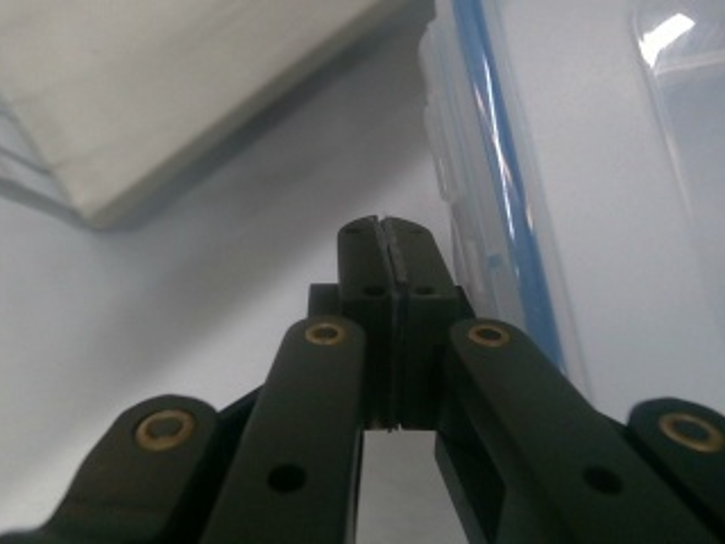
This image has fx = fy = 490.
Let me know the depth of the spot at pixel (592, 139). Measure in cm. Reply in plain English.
Looking through the camera, the spot at pixel (592, 139) is about 14.6cm away.

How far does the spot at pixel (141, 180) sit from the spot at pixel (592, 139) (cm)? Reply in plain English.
distance from the spot at pixel (592, 139) to the spot at pixel (141, 180) is roughly 13.0cm

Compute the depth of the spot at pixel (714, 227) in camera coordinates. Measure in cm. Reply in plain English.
From the viewpoint of this photo, the spot at pixel (714, 227) is 14.1cm away.

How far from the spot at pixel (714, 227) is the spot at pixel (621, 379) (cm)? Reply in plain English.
The estimated distance from the spot at pixel (714, 227) to the spot at pixel (621, 379) is 5.1cm.

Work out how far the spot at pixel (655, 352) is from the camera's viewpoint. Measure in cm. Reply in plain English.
Relative to the camera, the spot at pixel (655, 352) sits at a depth of 13.6cm.

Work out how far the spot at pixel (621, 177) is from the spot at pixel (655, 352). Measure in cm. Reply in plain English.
The distance of the spot at pixel (621, 177) from the spot at pixel (655, 352) is about 5.0cm.

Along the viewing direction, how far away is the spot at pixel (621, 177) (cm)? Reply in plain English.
The spot at pixel (621, 177) appears at a camera distance of 14.4cm.

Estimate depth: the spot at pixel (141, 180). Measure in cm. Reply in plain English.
From where the picture was taken, the spot at pixel (141, 180) is about 13.4cm away.

